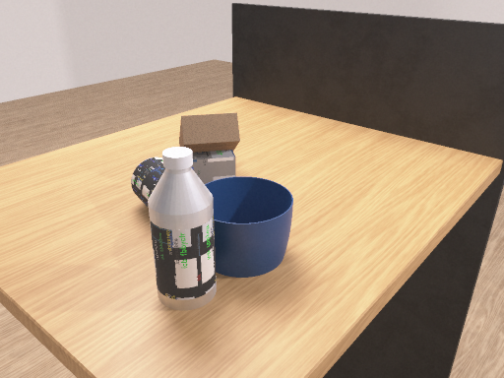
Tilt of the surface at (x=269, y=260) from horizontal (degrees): 81
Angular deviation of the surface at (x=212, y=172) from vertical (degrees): 0
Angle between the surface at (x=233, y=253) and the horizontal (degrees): 84
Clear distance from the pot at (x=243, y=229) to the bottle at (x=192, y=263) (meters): 0.005
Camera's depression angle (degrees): 27
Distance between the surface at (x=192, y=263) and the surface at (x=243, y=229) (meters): 0.073
